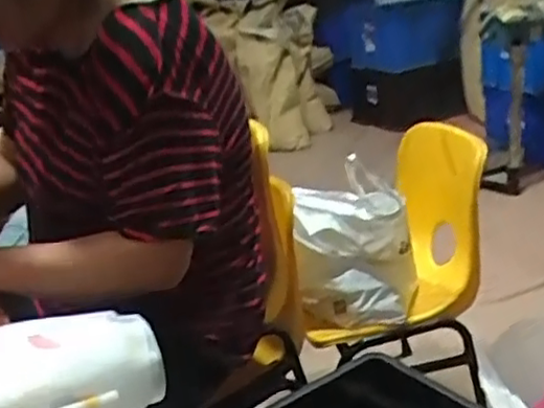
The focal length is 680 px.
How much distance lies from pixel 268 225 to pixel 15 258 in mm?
393

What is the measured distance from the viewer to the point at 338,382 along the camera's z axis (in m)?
1.06

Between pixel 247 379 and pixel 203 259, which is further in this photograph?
pixel 247 379

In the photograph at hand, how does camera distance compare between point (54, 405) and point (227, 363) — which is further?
point (227, 363)

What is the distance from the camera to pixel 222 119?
0.86 metres

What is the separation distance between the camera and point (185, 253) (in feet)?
2.65

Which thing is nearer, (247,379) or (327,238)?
(247,379)

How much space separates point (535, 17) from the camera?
1997 millimetres

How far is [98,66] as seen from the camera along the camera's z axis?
69.8 centimetres

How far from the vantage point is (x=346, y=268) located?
1.20m

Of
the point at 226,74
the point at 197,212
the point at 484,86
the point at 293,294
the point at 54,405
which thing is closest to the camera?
the point at 54,405

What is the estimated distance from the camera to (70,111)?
2.835 feet

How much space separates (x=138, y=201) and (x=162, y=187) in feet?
0.10

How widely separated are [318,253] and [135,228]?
0.54m

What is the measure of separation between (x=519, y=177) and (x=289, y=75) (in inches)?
37.59

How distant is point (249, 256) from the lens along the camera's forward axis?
95.2 cm

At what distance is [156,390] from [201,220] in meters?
0.25

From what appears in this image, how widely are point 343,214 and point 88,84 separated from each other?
1.792 ft

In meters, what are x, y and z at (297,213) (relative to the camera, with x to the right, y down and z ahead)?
(0.043, 0.017, 1.145)

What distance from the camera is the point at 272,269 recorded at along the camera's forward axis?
102.2 centimetres

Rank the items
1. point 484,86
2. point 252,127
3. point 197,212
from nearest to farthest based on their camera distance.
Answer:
point 197,212 < point 252,127 < point 484,86

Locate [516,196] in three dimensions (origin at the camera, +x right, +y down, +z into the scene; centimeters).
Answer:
(78.2, -2.5, 223.1)

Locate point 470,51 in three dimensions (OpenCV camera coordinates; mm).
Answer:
(765, -589, 2681)
